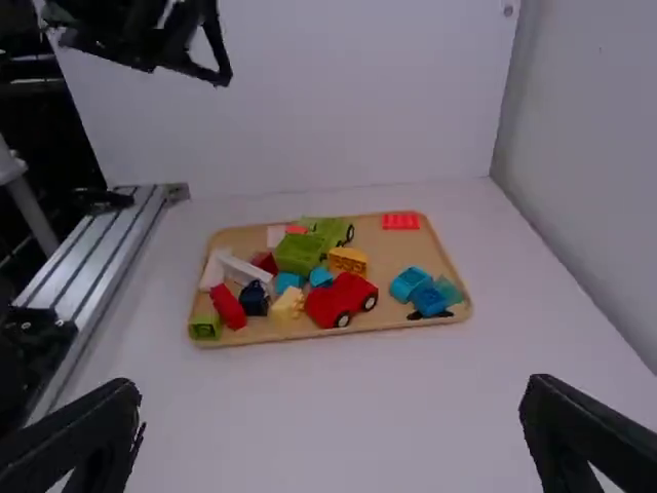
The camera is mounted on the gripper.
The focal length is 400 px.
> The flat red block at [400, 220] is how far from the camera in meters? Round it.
The depth is 0.71 metres.
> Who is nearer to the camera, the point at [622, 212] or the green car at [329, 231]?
The point at [622, 212] sits closer.
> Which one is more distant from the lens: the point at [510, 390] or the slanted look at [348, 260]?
That would be the slanted look at [348, 260].
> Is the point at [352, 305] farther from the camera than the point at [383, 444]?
yep
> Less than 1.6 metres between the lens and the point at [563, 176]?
yep
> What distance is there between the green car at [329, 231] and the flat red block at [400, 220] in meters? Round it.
Somewhere around 0.14 metres.
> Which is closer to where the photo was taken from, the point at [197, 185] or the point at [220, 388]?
The point at [220, 388].
